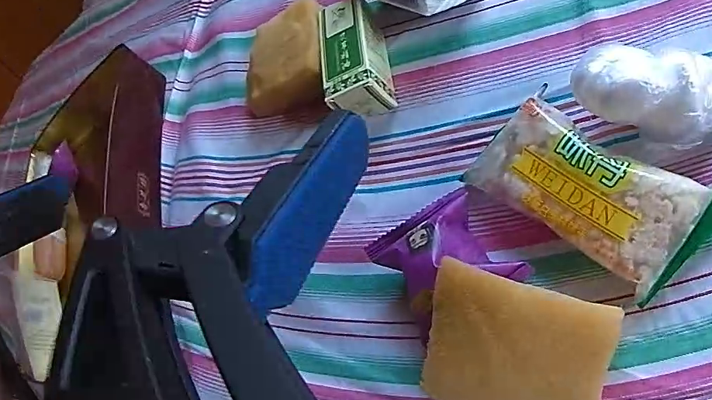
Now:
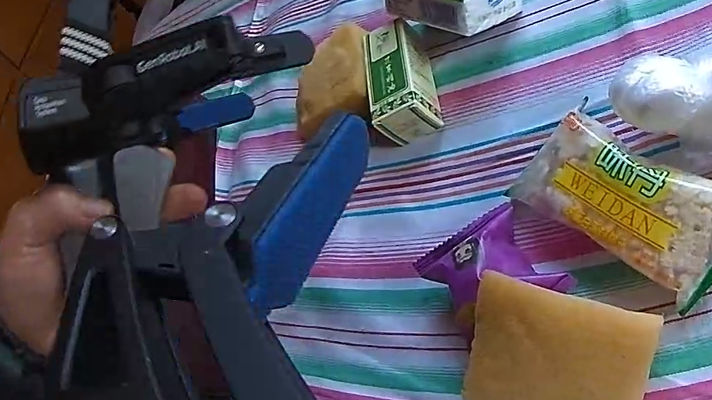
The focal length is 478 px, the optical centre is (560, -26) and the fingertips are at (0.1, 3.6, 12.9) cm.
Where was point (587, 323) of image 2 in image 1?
[547, 314]
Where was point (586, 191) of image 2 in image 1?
[545, 178]
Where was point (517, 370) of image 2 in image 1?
[477, 362]
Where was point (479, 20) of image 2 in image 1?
[439, 0]
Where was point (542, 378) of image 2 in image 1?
[502, 370]
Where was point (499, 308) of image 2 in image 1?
[457, 296]
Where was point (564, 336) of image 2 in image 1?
[524, 326]
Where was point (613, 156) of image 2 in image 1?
[573, 144]
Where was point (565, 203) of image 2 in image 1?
[523, 190]
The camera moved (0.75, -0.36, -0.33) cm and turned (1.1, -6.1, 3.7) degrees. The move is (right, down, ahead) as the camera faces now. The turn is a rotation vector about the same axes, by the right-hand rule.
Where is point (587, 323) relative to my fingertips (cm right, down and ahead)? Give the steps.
In image 1: (547, 314)
Lens distortion: too large to triangulate
Estimated depth ≈ 12.7 cm
Right of the camera ≈ 0.9 cm
Down from the camera ≈ 11.5 cm
From the fingertips = (right, down, depth) - fingertips = (0.9, 11.5, 12.7) - (0.1, 3.6, 12.9) = (0.8, 7.9, -0.2) cm
Between the fingers? no
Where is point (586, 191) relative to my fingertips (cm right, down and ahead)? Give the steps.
In image 1: (545, 178)
Lens distortion: too large to triangulate
Estimated depth ≈ 18.5 cm
Right of the camera ≈ 1.1 cm
Down from the camera ≈ 9.1 cm
From the fingertips = (right, down, depth) - fingertips = (1.1, 9.1, 18.5) - (0.1, 3.6, 12.9) = (1.0, 5.5, 5.6) cm
Between the fingers? no
